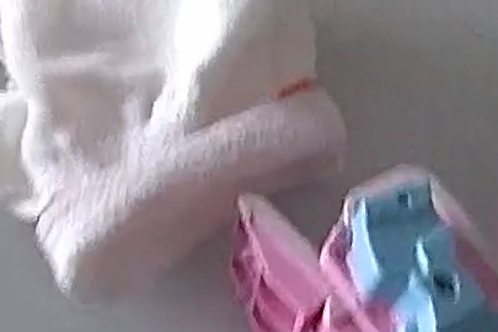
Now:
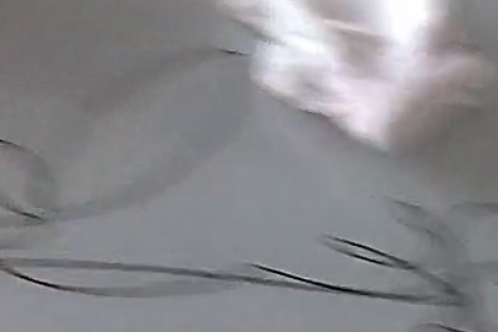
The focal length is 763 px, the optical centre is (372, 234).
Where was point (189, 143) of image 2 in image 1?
out of view
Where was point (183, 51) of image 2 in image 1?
out of view
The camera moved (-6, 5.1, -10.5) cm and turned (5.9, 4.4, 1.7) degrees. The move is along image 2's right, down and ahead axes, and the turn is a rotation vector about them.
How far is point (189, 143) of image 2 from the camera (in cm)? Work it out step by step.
Match in image 1: out of view, so can't triangulate
Depth by eye ≈ 22.4 cm
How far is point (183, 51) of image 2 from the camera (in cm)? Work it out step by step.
Match in image 1: out of view, so can't triangulate
Depth by eye ≈ 24.9 cm
